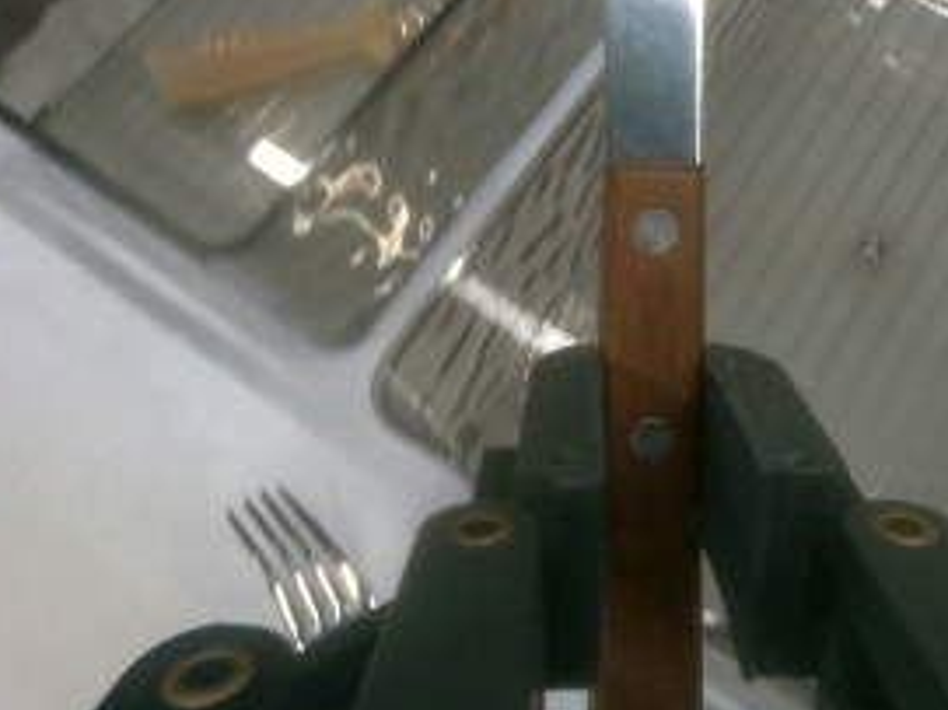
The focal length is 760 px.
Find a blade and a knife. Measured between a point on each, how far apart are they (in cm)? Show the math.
Blade: at (669, 64), depth: about 8.9 cm
Knife: at (648, 694), depth: about 8.6 cm
Offset across the image: about 7.3 cm
Depth offset = 8.9 - 8.6 = 0.3 cm
Straight-line distance = sqrt(offset across the image^2 + depth offset^2) = sqrt(7.3^2 + 0.3^2) = 7.3 cm
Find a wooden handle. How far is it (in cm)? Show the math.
Pixel: (204, 71)
Edge pixels: (156, 82), (398, 28)
Apparent size = sqrt((398 - 156)^2 + (82 - 28)^2) = 248 px
Actual size: about 8.3 cm
Distance = focal length * actual size / apparent size = 760 * 8.3 / 248 = 25.4 cm
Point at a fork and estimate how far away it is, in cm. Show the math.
Pixel: (313, 582)
Edge pixels: (266, 578), (330, 541)
Apparent size = sqrt((330 - 266)^2 + (578 - 541)^2) = 74 px
Actual size: about 2.1 cm
Distance = focal length * actual size / apparent size = 760 * 2.1 / 74 = 21.6 cm
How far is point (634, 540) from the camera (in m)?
0.086
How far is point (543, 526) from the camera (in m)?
0.069
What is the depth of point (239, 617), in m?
0.217
